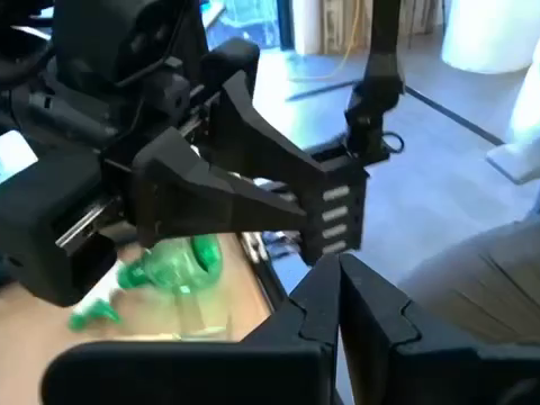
what is distance of the spot at column 302, row 291 to the camera
(Unit: centimetres)
About 7.8 centimetres from the camera.
checking depth order, the spot at column 140, row 297 or the spot at column 272, row 62 nearer the camera?
The spot at column 140, row 297 is nearer.
Need depth of the spot at column 186, row 145 from the camera. (Unit: centimetres)
The depth is 17.5 centimetres.
Which is more close to camera, the spot at column 264, row 268 or the spot at column 314, row 106?
The spot at column 264, row 268 is nearer the lens.
The spot at column 305, row 178 — depth? (Unit: centimetres)
The depth is 22.7 centimetres.
Based on this photo, what's the distance between the spot at column 314, row 106 and the spot at column 272, row 62? (Unit: centimetres)
It's about 98.6 centimetres.
